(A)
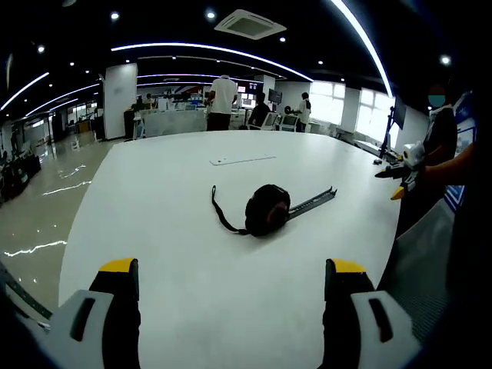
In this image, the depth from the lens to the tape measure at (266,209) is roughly 0.26 m.
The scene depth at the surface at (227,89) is 2.48 m.
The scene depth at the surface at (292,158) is 0.77 m.
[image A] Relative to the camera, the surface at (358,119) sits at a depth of 4.10 m.
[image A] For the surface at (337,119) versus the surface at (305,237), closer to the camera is the surface at (305,237).
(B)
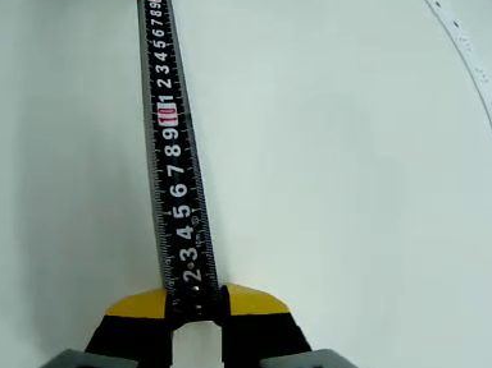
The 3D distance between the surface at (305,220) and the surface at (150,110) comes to 0.10 m.
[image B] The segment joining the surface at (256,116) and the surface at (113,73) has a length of 0.09 m.
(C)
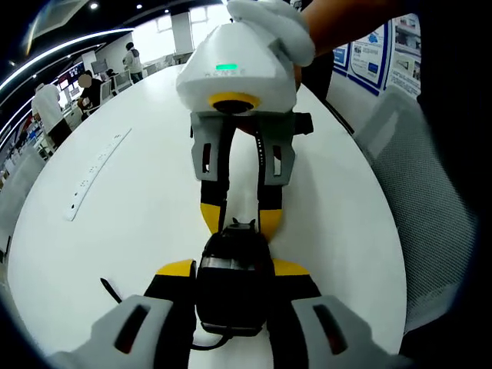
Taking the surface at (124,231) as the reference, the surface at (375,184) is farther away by 0.04 m.
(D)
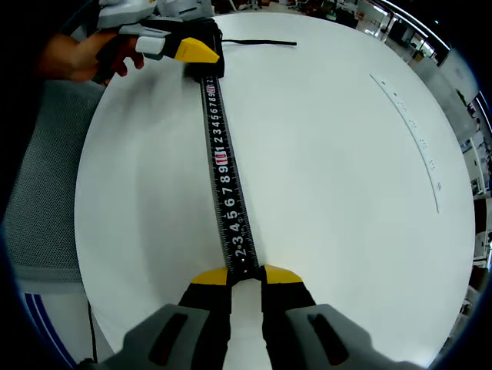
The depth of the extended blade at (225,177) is 0.13 m.
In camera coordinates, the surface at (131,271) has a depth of 0.12 m.
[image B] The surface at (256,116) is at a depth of 0.15 m.
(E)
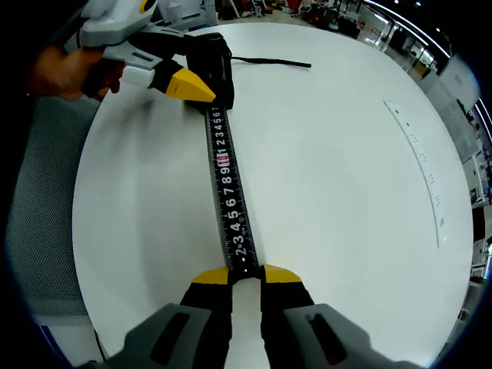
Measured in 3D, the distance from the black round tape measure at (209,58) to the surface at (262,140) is 0.10 m.
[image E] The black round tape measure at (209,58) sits 0.11 m from the camera.
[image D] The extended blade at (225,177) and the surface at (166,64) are 0.27 m apart.
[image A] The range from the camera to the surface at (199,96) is 5.31 m.
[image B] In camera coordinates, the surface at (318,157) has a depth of 0.15 m.
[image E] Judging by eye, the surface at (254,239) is 0.13 m from the camera.
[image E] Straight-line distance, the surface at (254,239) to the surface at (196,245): 0.05 m.
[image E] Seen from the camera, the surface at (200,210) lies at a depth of 0.14 m.
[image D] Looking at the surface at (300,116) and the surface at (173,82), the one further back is the surface at (173,82).
